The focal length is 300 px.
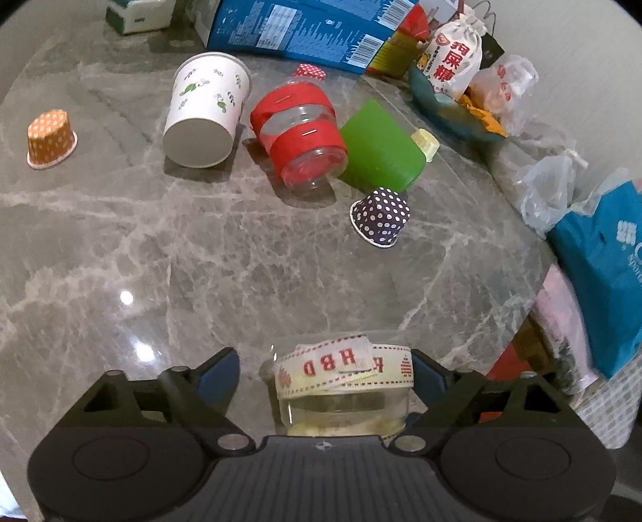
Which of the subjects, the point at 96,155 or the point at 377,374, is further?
the point at 96,155

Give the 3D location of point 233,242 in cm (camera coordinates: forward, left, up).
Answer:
(19.2, 5.8, 2.7)

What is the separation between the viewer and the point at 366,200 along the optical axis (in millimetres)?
240

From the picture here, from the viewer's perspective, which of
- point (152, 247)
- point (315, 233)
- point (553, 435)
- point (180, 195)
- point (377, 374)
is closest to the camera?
point (553, 435)

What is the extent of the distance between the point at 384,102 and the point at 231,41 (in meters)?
0.27

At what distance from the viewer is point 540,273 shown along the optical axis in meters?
0.42

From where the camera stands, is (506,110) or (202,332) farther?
(506,110)

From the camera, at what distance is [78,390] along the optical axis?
0.11 m

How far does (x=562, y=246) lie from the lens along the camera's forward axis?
0.49 m

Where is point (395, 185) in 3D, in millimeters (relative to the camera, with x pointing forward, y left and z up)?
(264, -70, 92)

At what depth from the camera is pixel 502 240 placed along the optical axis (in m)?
0.39

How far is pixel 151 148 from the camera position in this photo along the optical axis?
0.20m

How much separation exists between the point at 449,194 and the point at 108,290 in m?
0.39

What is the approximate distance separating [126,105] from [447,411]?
0.33 m

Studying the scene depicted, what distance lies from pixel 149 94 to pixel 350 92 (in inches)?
11.96

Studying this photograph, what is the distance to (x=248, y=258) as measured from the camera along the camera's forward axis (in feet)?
0.63

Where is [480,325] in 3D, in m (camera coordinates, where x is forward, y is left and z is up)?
(0.270, -0.162, -0.042)

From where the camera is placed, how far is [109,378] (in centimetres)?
7.8

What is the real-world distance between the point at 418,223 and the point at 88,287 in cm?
29.4

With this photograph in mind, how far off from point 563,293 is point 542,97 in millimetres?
491

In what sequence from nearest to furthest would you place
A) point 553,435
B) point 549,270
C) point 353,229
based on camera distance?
1. point 553,435
2. point 353,229
3. point 549,270

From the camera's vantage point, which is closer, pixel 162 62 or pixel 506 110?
pixel 162 62

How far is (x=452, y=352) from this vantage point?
236mm
